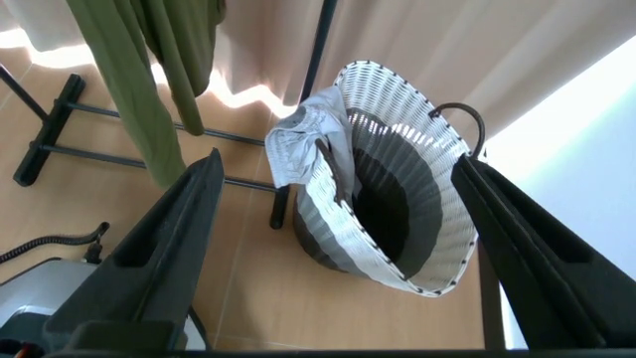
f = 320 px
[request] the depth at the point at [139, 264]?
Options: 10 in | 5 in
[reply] 5 in
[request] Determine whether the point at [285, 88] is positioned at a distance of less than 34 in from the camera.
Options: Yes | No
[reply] No
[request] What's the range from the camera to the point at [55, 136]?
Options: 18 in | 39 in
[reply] 39 in
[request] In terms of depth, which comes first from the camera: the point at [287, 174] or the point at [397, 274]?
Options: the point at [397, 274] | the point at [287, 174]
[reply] the point at [397, 274]
